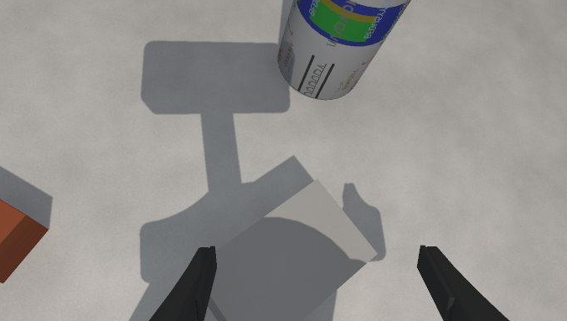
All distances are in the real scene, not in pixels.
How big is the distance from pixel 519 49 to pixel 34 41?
0.33 m

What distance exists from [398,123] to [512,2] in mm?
166

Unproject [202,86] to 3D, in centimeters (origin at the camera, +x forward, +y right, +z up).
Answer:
(22.5, -4.7, 4.3)

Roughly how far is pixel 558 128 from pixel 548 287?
11.3 cm

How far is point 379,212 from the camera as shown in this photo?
0.22m

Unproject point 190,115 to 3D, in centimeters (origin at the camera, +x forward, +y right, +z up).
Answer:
(21.6, -5.2, 2.5)

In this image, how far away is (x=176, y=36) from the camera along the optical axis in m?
0.23

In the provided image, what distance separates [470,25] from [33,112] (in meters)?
0.29

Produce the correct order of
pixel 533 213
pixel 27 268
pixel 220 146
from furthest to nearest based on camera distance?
pixel 533 213
pixel 220 146
pixel 27 268

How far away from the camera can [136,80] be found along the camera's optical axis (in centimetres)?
21.8

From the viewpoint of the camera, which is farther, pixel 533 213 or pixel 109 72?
pixel 533 213

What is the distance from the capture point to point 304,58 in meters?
0.21

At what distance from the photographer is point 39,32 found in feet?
0.71

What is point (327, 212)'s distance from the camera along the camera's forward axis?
0.15 metres

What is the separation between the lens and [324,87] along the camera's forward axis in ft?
0.73

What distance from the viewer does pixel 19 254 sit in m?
0.17

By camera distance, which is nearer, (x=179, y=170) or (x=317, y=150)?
(x=179, y=170)

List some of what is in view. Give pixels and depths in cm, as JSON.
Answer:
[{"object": "block", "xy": [285, 269], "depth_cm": 13.7}, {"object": "can", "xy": [342, 25], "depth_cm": 17.9}]
